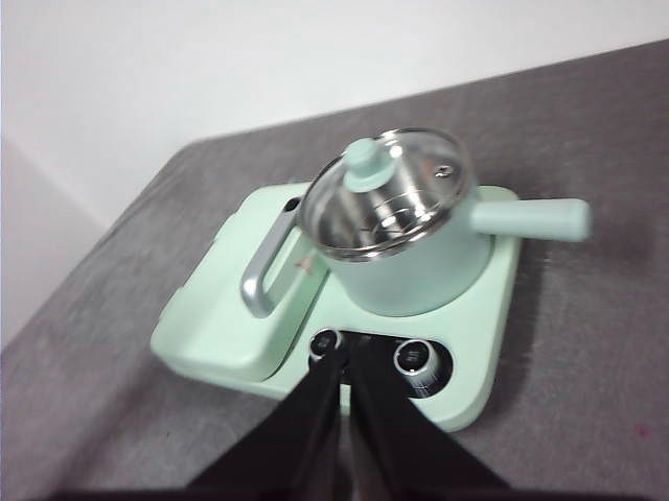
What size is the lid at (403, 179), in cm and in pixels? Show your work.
Real size ≈ 14.9 cm
Endpoints: (310, 236), (462, 145)
Size in pixels = sqrt((462 - 310)^2 + (236 - 145)^2) = 177 px
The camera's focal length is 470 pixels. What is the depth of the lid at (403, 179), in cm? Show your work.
Depth = focal length * real size / size in pixels = 470 * 14.9 / 177 = 39.6 cm
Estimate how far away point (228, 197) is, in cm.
84.4
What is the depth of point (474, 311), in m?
0.391
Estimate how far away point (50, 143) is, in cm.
136.5
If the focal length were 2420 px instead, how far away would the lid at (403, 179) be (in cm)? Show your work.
Depth = focal length * real size / size in pixels = 2420 * 14.9 / 177 = 203.7 cm
